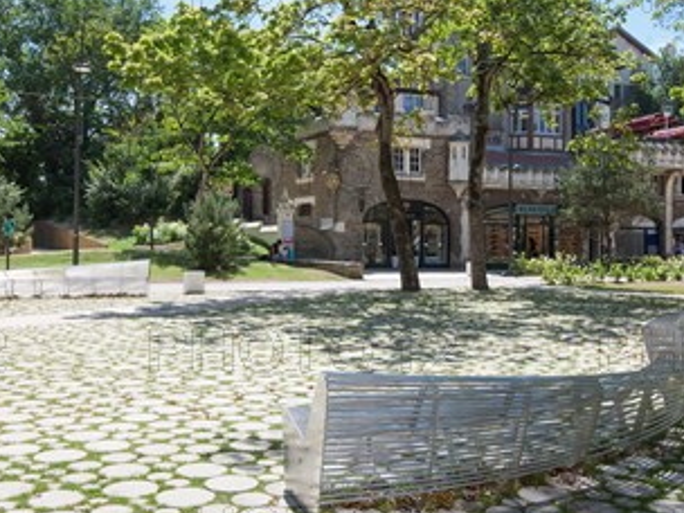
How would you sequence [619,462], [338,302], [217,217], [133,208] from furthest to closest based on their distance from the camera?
1. [133,208]
2. [217,217]
3. [338,302]
4. [619,462]

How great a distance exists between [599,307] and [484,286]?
5003mm

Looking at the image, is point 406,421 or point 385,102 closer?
point 406,421

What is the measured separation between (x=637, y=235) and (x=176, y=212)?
92.4 feet

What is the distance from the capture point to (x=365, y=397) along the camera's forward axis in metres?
4.59

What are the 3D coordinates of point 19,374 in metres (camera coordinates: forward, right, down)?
(9.91, -3.93, 1.43)

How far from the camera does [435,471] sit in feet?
16.3

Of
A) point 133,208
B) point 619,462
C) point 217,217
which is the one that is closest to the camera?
point 619,462

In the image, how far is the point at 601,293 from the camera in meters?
24.2

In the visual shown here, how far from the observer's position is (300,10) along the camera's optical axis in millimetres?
19497

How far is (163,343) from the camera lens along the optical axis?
12.8 metres

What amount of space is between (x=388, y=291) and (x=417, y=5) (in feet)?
30.4

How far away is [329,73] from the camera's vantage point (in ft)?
62.2

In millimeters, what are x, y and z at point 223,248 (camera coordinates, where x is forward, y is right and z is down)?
(29532, -4333, -312)

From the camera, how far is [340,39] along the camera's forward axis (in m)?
19.0

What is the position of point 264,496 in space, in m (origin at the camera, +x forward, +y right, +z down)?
(5.27, -0.50, 1.56)

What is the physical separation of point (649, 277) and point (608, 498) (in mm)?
28685

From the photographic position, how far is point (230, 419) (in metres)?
7.49

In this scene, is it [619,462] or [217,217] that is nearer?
[619,462]

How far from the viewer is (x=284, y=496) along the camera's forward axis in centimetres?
525

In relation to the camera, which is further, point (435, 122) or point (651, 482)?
point (435, 122)

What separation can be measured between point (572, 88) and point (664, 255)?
92.2ft

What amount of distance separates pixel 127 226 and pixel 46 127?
44.3 ft
